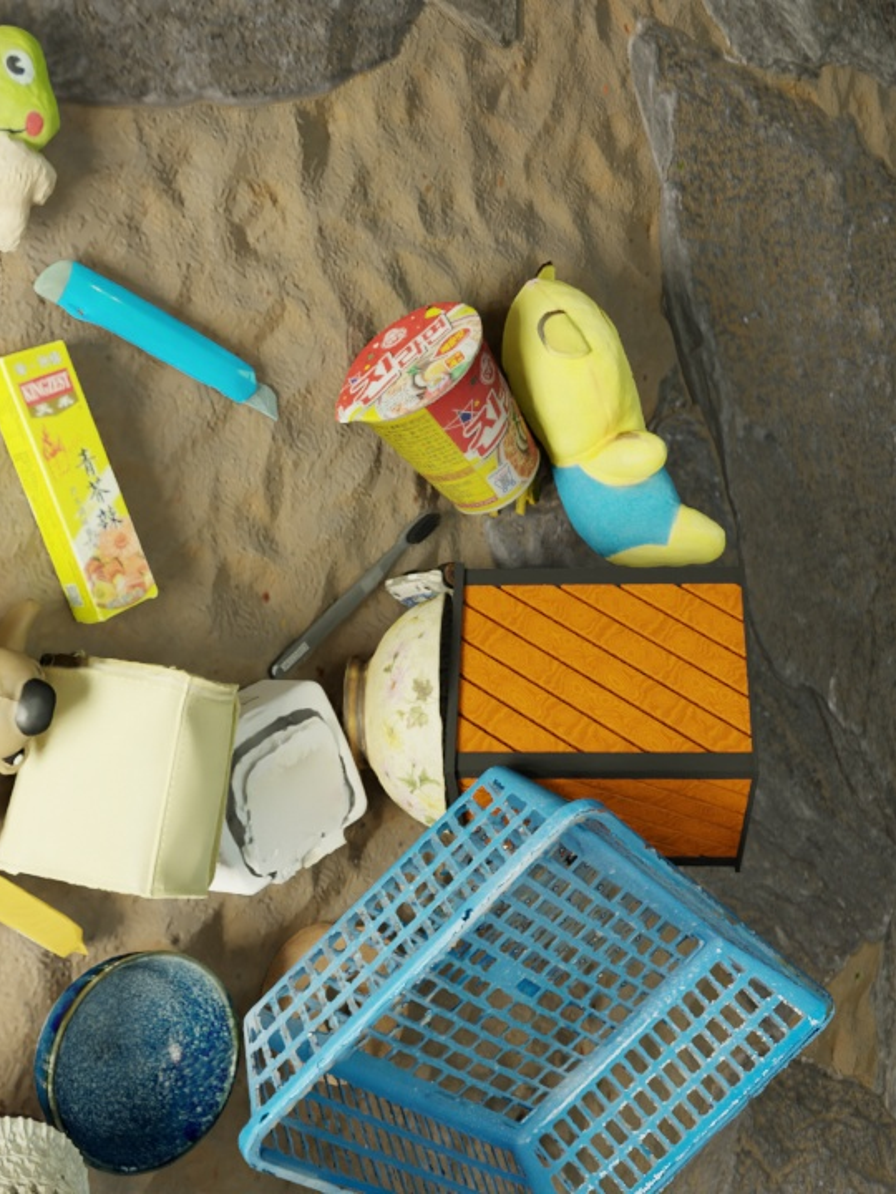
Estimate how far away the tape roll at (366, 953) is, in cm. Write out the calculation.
Opposite edges: (275, 953), (395, 1028)
Actual size ~ 8.6 cm
Apparent size = sqrt((395 - 275)**2 + (1028 - 953)**2) = 142 px
Focal length ~ 1520 px
Distance from the camera = focal length * actual size / apparent size = 1520 * 8.6 / 142 = 92.1 cm
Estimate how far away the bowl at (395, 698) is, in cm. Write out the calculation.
Opposite edges: (422, 602), (425, 827)
Actual size ~ 13.8 cm
Apparent size = sqrt((425 - 422)**2 + (827 - 602)**2) = 225 px
Distance from the camera = focal length * actual size / apparent size = 1520 * 13.8 / 225 = 93.2 cm
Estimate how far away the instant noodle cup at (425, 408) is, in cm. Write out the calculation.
Opposite edges: (366, 344), (540, 472)
Actual size ~ 13.8 cm
Apparent size = sqrt((540 - 366)**2 + (472 - 344)**2) = 216 px
Distance from the camera = focal length * actual size / apparent size = 1520 * 13.8 / 216 = 97.1 cm
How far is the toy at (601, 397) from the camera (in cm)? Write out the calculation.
Opposite edges: (543, 265), (701, 564)
Actual size ~ 22.9 cm
Apparent size = sqrt((701 - 543)**2 + (564 - 265)**2) = 338 px
Distance from the camera = focal length * actual size / apparent size = 1520 * 22.9 / 338 = 103.0 cm
